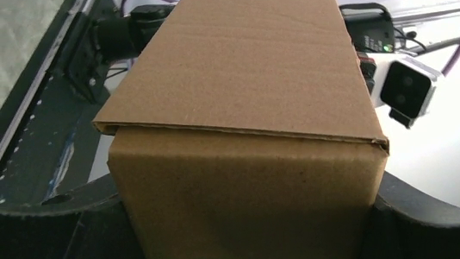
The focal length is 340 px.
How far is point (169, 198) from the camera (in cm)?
6.9
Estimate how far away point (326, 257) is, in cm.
8.1
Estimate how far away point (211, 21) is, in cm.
10.4
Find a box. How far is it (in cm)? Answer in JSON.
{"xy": [250, 151], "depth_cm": 6.4}
